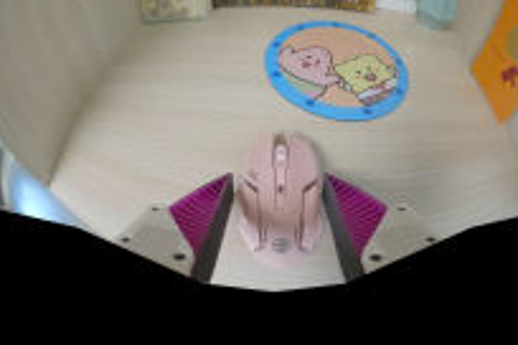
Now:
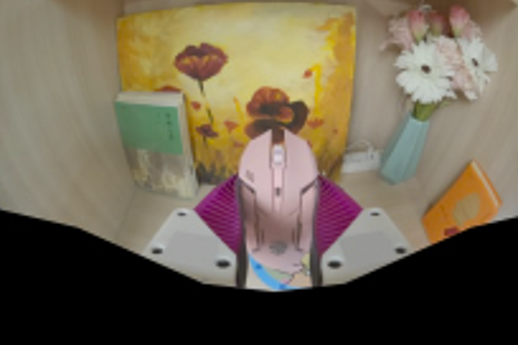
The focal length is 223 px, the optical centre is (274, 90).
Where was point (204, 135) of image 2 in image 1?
out of view
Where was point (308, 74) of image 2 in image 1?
out of view
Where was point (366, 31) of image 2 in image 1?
out of view
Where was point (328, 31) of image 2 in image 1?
out of view
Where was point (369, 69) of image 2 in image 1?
out of view
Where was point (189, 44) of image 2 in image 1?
out of view
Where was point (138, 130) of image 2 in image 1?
out of view
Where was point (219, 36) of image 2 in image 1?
out of view
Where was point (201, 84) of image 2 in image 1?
out of view
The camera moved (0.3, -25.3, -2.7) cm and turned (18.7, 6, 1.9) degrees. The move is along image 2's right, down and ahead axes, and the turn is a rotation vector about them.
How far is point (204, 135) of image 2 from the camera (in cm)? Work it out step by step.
Match in image 1: out of view, so can't triangulate
Depth ≈ 44.7 cm
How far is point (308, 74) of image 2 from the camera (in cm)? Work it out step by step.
Match in image 1: out of view, so can't triangulate
Depth ≈ 40.5 cm
